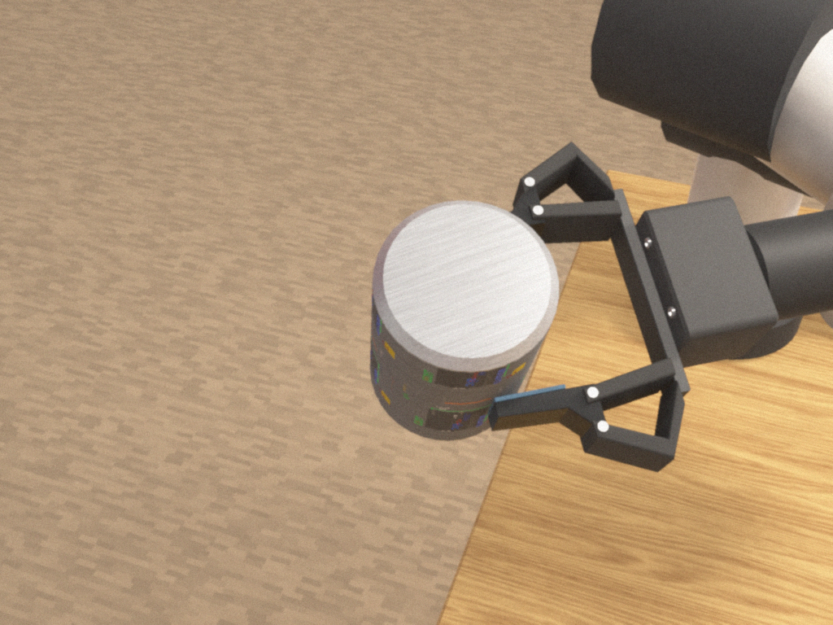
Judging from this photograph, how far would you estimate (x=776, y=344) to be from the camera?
0.684m

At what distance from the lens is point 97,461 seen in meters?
1.728

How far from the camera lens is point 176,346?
1959 millimetres

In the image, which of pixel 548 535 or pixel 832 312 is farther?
pixel 832 312

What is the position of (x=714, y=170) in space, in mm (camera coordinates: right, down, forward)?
(196, -93, 632)

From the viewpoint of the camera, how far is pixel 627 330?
71.2 centimetres

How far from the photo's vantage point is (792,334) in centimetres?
69.4

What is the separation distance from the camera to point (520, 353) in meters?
0.368

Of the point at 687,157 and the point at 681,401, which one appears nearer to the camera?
the point at 681,401

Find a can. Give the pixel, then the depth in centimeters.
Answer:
(457,316), 36.9 centimeters

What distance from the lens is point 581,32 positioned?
3.096 metres

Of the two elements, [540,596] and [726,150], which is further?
[726,150]

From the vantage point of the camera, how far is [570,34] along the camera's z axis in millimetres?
3086

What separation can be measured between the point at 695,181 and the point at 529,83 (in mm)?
2256

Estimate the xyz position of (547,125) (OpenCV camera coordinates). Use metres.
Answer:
(0.360, -0.514, 2.647)

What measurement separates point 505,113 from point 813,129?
228.2cm

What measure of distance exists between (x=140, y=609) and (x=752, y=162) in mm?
1240

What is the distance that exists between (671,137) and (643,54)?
0.518 ft
